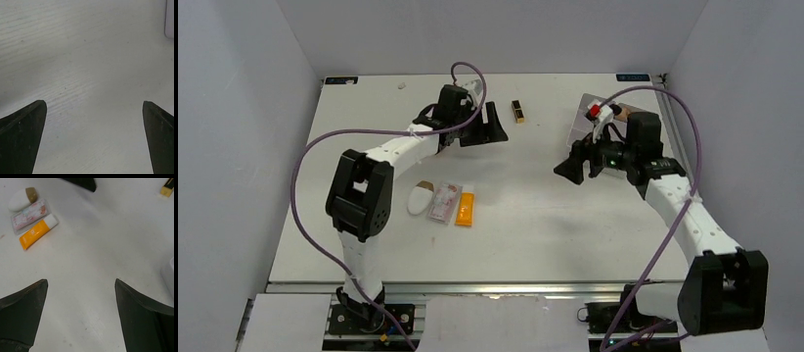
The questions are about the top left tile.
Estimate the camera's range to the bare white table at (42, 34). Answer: 21.8 cm
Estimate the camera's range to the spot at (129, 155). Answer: 30.2 cm
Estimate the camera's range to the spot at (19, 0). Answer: 20.3 cm
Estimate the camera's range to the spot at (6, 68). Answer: 20.6 cm
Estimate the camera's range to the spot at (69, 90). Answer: 24.2 cm
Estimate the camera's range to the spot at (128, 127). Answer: 29.4 cm
